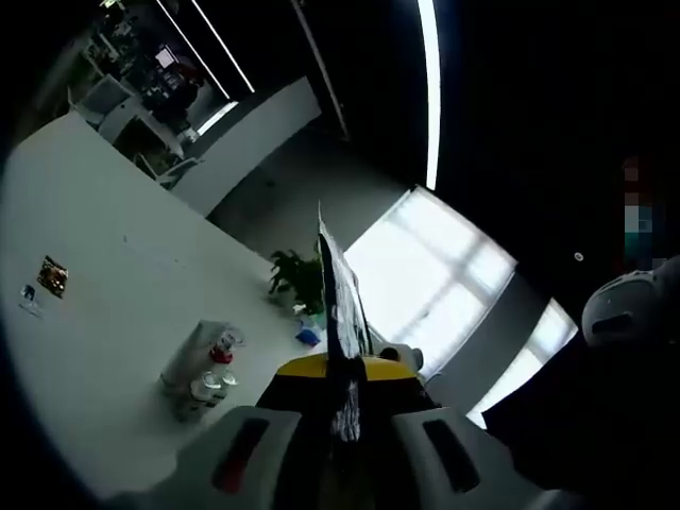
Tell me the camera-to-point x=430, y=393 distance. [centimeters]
192 centimetres
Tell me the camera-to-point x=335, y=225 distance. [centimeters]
294 centimetres
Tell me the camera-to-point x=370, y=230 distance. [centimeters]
283 centimetres
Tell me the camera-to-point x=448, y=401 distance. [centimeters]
183 centimetres
